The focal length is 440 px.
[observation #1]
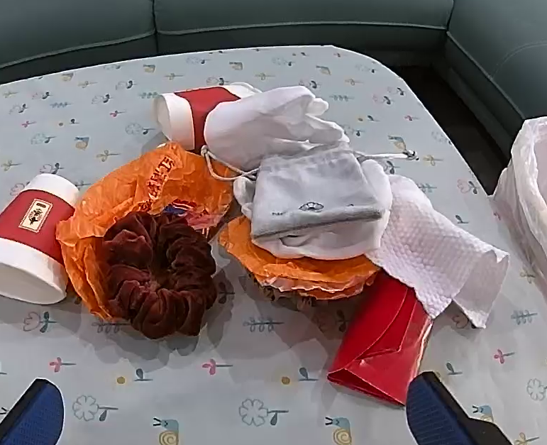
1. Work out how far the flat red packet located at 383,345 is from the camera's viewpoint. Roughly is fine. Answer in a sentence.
The distance from the camera to the flat red packet located at 383,345 is 0.24 m.
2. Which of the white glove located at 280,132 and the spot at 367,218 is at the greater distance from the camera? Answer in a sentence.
Checking the white glove located at 280,132 against the spot at 367,218, the farther from the camera turns out to be the white glove located at 280,132.
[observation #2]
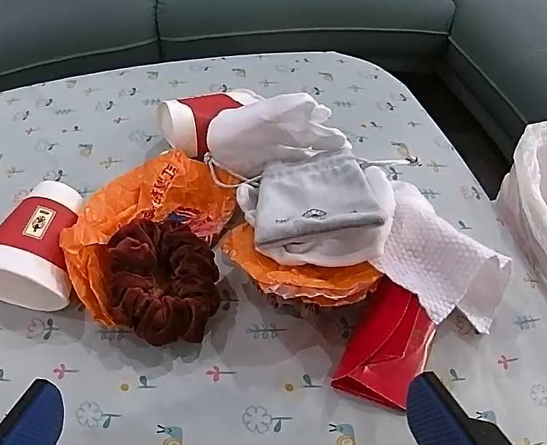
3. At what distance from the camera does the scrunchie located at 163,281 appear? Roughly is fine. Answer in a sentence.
The range from the camera to the scrunchie located at 163,281 is 0.26 m.
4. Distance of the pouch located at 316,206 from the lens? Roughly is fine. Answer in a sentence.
The pouch located at 316,206 appears at a camera distance of 0.28 m.
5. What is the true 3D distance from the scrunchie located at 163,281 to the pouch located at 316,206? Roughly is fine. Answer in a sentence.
Measured point to point, the scrunchie located at 163,281 and the pouch located at 316,206 are 0.11 m apart.
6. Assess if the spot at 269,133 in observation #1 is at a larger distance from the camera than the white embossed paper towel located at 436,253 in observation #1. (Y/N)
Y
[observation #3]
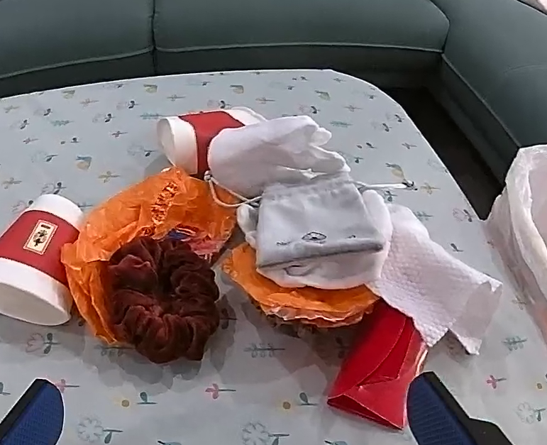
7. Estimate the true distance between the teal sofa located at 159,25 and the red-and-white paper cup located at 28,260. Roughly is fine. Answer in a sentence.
In the real scene, the teal sofa located at 159,25 and the red-and-white paper cup located at 28,260 are separated by 0.70 m, point to point.
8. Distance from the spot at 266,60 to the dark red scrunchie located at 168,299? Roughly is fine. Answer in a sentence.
In the real scene, the dark red scrunchie located at 168,299 and the spot at 266,60 are separated by 0.75 m, point to point.
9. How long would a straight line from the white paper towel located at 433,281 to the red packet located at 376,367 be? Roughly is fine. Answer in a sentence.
The Euclidean distance from the white paper towel located at 433,281 to the red packet located at 376,367 measures 0.06 m.
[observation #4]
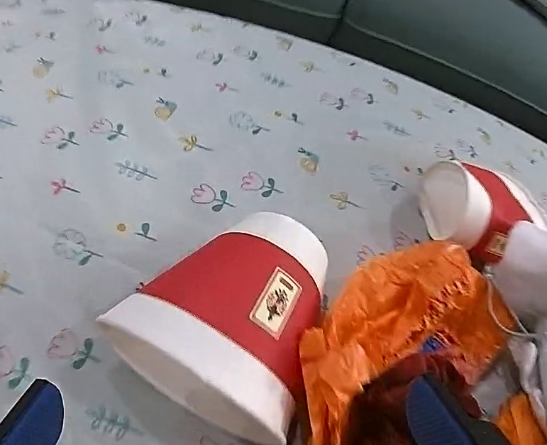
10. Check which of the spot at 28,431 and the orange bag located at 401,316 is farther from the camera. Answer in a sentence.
Seen from the camera, of the spot at 28,431 and the orange bag located at 401,316 the further one is the orange bag located at 401,316.
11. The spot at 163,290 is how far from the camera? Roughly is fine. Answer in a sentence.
The depth of the spot at 163,290 is 0.17 m.
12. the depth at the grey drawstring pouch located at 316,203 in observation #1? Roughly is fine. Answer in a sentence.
Relative to the camera, the grey drawstring pouch located at 316,203 in observation #1 sits at a depth of 0.27 m.
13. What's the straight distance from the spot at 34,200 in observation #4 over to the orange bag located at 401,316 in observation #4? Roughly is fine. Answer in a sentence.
A straight line from the spot at 34,200 in observation #4 to the orange bag located at 401,316 in observation #4 would be 0.20 m long.
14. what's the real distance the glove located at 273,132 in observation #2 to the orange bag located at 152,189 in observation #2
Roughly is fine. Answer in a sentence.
The distance from the glove located at 273,132 in observation #2 to the orange bag located at 152,189 in observation #2 is 0.10 m.
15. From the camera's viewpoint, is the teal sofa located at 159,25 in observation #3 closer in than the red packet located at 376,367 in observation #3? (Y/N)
N
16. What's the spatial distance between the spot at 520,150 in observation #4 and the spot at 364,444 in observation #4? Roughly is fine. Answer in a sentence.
The straight-line distance between the spot at 520,150 in observation #4 and the spot at 364,444 in observation #4 is 0.33 m.
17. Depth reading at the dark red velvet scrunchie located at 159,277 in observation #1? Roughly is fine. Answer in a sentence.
The z-distance from the camera to the dark red velvet scrunchie located at 159,277 in observation #1 is 0.26 m.
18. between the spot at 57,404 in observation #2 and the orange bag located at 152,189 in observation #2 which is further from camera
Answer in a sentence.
Given the spot at 57,404 in observation #2 and the orange bag located at 152,189 in observation #2, the farther one from the lens is the orange bag located at 152,189 in observation #2.
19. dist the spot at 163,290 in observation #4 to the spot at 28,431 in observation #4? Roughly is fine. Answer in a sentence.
The distance of the spot at 163,290 in observation #4 from the spot at 28,431 in observation #4 is about 0.09 m.
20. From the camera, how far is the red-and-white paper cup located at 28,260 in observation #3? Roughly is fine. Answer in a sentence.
Along the camera's viewing axis, the red-and-white paper cup located at 28,260 in observation #3 is 0.25 m out.
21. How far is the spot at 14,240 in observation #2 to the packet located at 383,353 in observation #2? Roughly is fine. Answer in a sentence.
The real-world distance between the spot at 14,240 in observation #2 and the packet located at 383,353 in observation #2 is approximately 0.24 m.
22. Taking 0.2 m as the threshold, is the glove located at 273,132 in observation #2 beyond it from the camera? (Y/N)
Y
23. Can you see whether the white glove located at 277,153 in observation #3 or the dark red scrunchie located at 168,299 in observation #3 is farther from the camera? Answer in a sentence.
Between the white glove located at 277,153 in observation #3 and the dark red scrunchie located at 168,299 in observation #3, the more distant from the lens is the white glove.
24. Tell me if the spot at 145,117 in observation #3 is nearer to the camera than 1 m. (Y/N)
Y
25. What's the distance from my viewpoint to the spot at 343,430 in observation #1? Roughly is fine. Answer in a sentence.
Seen from the camera, the spot at 343,430 in observation #1 lies at a depth of 0.23 m.
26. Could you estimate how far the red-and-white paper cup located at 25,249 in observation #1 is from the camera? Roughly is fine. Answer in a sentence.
The distance from the camera to the red-and-white paper cup located at 25,249 in observation #1 is 0.25 m.
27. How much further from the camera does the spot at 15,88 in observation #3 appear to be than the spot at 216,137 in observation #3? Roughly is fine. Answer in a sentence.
Along the optical axis, the spot at 15,88 in observation #3 is offset behind the spot at 216,137 in observation #3 by 0.43 m.
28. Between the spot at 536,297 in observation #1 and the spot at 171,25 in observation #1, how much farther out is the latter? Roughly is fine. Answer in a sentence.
The spot at 171,25 in observation #1 is farther from the camera than the spot at 536,297 in observation #1 by 0.51 m.
